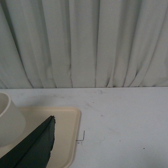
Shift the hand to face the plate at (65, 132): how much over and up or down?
0.094 metres to the left and 0.254 metres down, roughly.

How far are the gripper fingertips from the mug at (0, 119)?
The mug at (0, 119) is 0.275 metres away.

